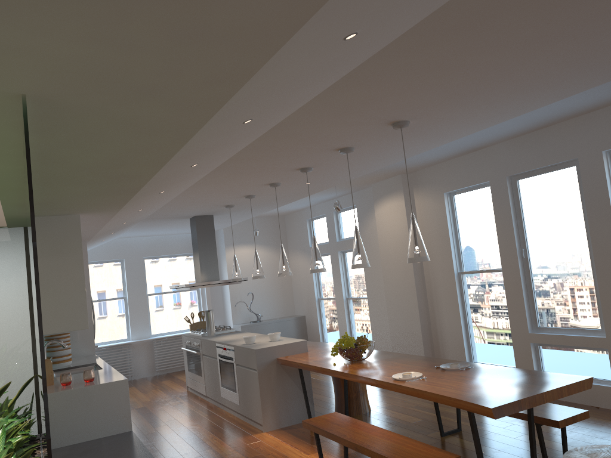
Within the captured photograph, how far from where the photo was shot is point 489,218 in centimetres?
609

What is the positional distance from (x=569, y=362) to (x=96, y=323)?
24.6ft

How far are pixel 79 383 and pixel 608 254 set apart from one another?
4.84 meters

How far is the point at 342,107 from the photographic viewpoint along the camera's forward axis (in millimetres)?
3228

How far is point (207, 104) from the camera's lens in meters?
2.12

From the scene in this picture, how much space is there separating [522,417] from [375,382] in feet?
3.49

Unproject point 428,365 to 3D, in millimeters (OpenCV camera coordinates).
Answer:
(984, 1094, 4244)

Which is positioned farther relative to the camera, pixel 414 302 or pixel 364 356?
pixel 414 302

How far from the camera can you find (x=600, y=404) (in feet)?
16.1

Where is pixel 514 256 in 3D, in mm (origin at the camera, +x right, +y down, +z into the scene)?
(2239, 298, 5681)

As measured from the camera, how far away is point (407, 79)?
2851 mm

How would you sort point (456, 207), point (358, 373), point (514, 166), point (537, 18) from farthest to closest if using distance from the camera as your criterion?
point (456, 207) → point (514, 166) → point (358, 373) → point (537, 18)

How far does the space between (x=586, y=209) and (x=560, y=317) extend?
45.1 inches

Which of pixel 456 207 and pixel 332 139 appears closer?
pixel 332 139

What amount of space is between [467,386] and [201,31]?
2.84 metres

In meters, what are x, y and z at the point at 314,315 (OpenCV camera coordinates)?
(0.16, 1.60, 9.74)

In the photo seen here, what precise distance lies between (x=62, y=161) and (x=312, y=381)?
18.3 ft

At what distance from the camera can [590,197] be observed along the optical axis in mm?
4877

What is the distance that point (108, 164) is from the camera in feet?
9.57

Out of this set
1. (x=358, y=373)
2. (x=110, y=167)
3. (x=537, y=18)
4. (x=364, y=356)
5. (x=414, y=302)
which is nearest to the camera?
(x=537, y=18)

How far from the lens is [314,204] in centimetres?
922

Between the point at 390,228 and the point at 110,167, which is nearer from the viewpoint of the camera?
the point at 110,167

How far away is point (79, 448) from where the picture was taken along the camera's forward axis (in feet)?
13.7
